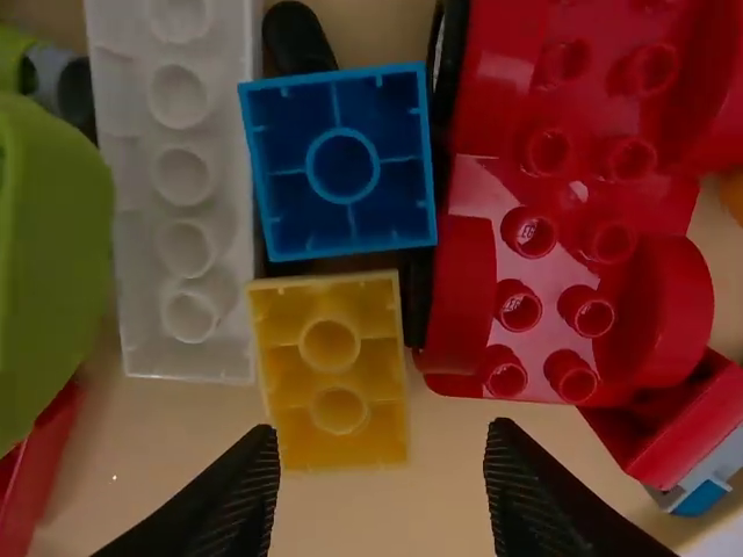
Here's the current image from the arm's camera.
**Question:** If horizontal pixel positions are counted from the image's right edge, is the white block at (151, 347)'s value larger or smaller than the gripper's?
**Answer:** larger

**Question:** From the camera's view, can you rule out the white block at (151, 347) being to the left of the blue block at (401, 226)?
**Answer:** no

